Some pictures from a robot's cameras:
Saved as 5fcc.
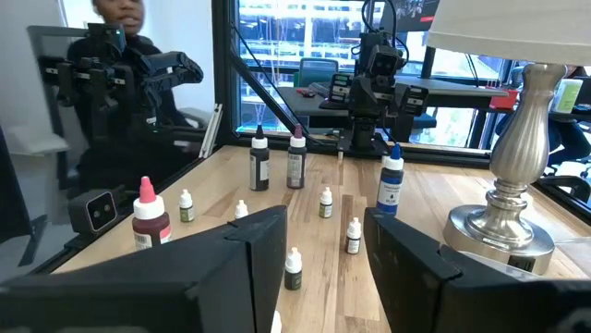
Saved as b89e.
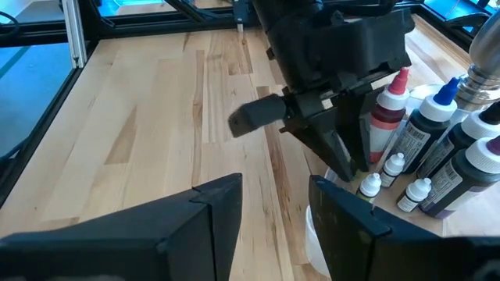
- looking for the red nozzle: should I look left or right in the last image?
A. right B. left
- A
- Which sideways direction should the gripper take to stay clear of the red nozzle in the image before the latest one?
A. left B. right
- B
